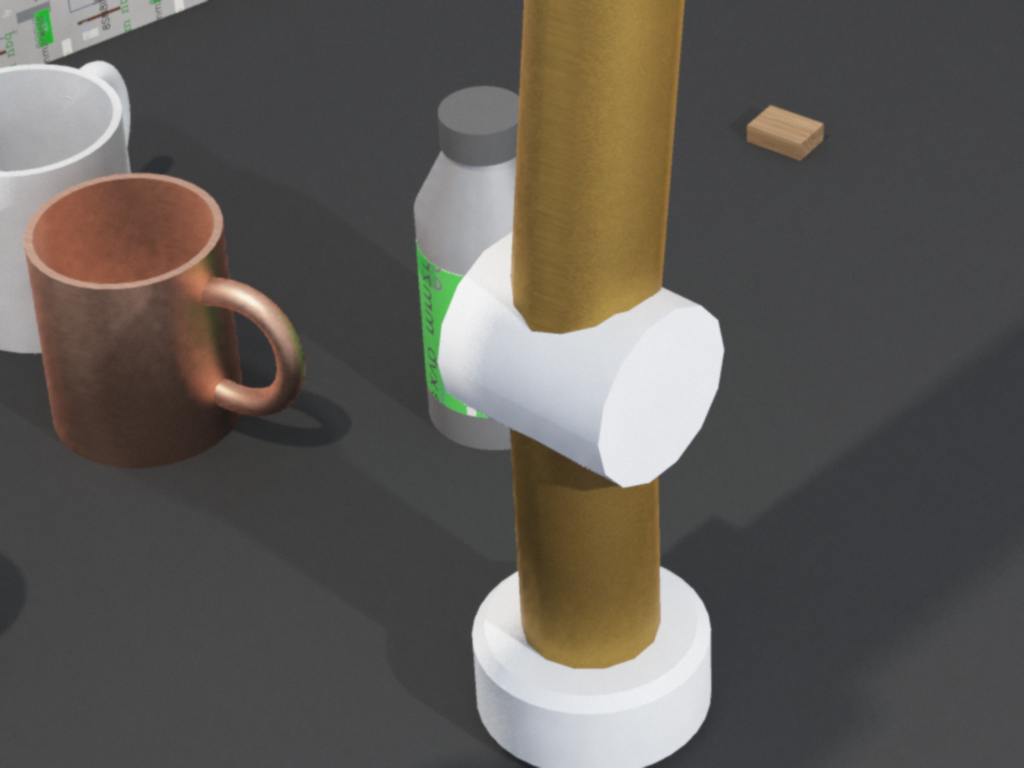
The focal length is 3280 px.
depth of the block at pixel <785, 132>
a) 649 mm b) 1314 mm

b

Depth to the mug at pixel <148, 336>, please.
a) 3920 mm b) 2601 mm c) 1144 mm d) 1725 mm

c

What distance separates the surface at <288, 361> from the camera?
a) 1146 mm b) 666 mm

a

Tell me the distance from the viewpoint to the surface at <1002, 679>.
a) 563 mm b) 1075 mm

b

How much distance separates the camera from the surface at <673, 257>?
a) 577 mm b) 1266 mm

b

